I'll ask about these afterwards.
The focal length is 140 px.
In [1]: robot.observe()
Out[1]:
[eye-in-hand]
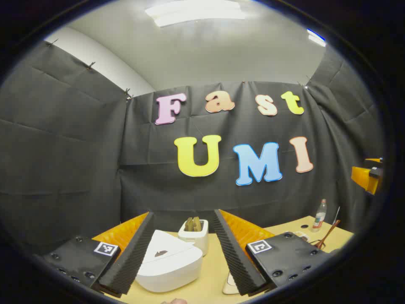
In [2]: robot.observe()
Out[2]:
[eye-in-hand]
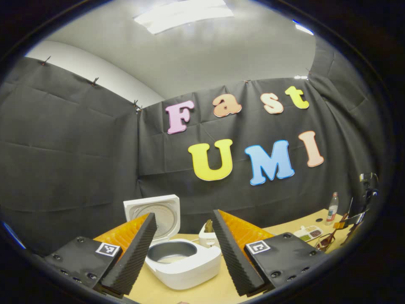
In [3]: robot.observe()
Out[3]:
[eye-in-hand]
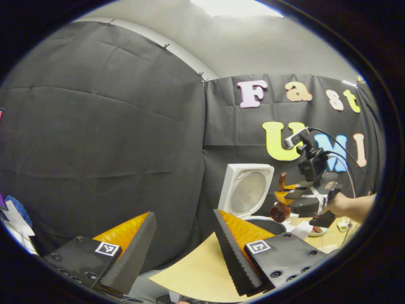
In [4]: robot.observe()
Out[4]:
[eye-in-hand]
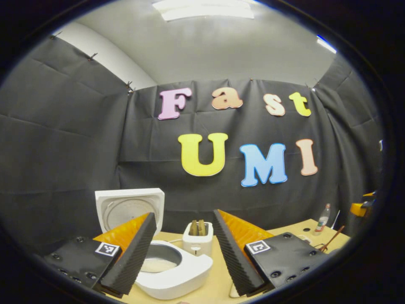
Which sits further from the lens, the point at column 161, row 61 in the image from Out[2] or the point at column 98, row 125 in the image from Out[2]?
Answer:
the point at column 161, row 61 in the image from Out[2]
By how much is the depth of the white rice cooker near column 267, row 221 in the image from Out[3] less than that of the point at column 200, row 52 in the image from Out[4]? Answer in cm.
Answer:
142.1 cm
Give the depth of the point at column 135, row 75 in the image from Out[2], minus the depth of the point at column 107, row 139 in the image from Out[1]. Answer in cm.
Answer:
119.1 cm
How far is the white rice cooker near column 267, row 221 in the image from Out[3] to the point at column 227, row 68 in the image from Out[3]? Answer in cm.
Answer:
348.7 cm
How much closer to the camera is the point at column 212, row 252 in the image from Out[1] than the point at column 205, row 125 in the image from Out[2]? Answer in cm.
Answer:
62.5 cm
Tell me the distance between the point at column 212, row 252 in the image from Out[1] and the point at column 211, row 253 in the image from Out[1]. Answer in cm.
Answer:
0.6 cm
